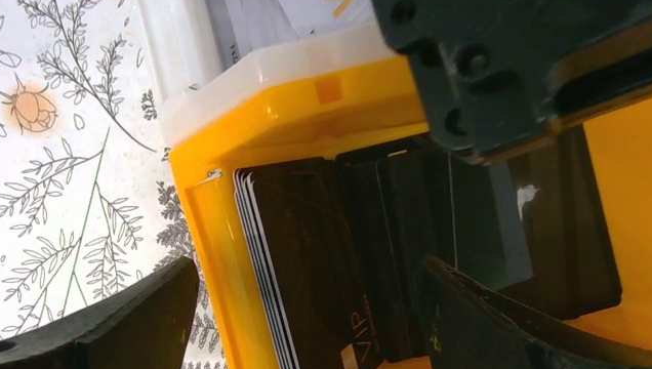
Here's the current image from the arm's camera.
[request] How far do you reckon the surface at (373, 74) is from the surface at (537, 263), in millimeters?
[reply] Best guess: 122 mm.
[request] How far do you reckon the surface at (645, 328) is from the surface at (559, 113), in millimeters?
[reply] Best guess: 174 mm.
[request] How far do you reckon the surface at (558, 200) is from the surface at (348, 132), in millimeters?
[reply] Best guess: 99 mm.
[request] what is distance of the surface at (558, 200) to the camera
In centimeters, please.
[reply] Somewhere near 19.4 cm.
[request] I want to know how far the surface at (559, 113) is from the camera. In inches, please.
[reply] That's 2.5 in.
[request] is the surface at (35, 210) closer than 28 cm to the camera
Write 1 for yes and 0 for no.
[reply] 1
